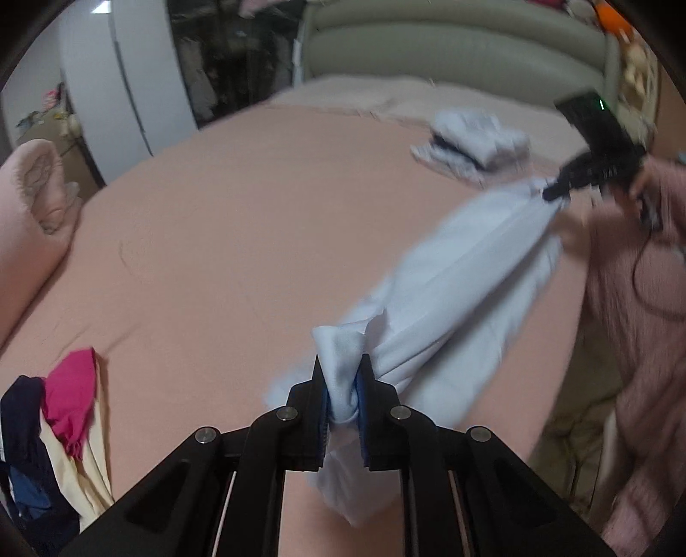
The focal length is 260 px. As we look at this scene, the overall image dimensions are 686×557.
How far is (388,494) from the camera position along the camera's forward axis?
15.2cm

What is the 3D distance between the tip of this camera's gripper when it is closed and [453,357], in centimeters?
12.5

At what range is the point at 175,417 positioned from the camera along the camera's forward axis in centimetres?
19.9

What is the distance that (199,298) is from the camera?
289 mm

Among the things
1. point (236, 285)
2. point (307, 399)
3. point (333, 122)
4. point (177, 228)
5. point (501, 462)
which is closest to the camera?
point (501, 462)

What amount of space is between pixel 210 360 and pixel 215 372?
0.050 feet

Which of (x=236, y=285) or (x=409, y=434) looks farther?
(x=236, y=285)

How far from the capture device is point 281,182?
446 millimetres

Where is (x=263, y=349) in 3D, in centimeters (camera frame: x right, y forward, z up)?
(-7.4, 24.2, -5.7)

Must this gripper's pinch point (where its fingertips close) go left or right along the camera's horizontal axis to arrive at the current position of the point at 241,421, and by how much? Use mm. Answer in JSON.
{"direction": "left", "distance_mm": 86}

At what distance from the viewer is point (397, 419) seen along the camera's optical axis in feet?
0.244

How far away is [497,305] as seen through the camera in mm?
230

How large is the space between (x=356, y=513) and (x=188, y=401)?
18.3 centimetres

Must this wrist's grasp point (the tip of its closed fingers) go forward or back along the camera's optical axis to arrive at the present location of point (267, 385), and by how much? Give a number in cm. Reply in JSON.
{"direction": "forward", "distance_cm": 8.9}

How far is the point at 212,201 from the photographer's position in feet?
1.432

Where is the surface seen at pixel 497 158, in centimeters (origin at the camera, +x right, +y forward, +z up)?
(29.6, 38.9, 24.8)

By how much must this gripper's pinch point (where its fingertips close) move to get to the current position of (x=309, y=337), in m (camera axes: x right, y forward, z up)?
(-0.029, 0.116, -0.011)

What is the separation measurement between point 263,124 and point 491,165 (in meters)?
0.742

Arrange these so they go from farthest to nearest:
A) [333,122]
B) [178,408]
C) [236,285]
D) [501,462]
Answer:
[333,122]
[236,285]
[178,408]
[501,462]

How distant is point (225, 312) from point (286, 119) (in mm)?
789

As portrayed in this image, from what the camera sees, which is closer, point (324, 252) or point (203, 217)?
point (324, 252)

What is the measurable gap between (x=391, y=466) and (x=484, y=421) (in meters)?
0.165

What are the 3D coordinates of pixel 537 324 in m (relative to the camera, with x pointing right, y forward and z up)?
(0.212, 0.226, -0.037)

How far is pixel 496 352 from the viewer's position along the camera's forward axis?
20.7 cm

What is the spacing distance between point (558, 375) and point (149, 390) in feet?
1.395

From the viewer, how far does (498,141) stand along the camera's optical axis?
379mm

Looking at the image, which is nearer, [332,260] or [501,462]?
[501,462]
